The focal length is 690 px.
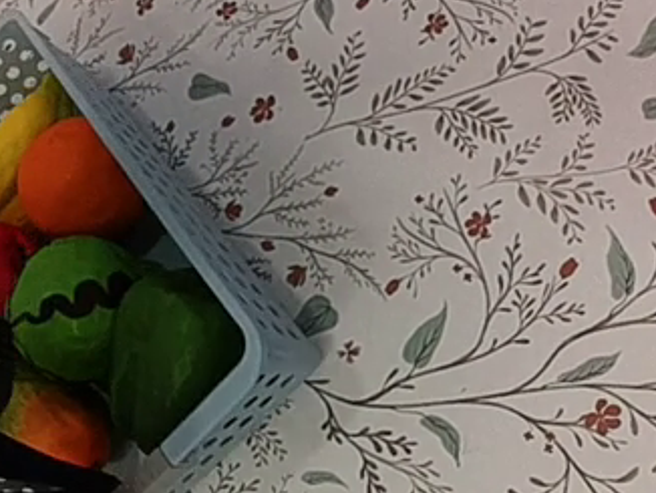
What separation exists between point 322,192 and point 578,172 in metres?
0.130

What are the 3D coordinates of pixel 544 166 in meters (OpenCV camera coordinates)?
(0.102, -0.038, 0.312)

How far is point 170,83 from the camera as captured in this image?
418 millimetres

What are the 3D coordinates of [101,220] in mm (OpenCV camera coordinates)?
(-122, -15, 356)

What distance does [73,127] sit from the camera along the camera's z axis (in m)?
0.347

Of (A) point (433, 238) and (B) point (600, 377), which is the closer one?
(B) point (600, 377)

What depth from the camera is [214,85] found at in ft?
1.321

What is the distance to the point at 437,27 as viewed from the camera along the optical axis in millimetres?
351

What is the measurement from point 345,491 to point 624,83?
238mm

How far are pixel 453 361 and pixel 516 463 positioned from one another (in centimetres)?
5.5

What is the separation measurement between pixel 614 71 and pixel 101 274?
269mm

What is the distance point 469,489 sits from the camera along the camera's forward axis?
0.293 metres

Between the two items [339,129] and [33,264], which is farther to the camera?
[339,129]

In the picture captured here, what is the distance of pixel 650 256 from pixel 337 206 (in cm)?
15.7

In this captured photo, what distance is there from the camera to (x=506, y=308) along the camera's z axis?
305 mm

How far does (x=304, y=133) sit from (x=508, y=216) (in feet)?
0.395

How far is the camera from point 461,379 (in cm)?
30.7

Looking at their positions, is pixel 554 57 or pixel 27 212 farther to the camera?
pixel 27 212

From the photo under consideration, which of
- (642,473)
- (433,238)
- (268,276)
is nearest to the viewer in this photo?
(642,473)

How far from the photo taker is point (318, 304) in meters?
0.343

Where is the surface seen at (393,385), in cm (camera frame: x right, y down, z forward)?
(3.1, 6.5, 31.9)

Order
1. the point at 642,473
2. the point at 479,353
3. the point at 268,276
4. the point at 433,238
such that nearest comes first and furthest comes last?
the point at 642,473 < the point at 479,353 < the point at 433,238 < the point at 268,276

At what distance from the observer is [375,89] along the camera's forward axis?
35.8 cm
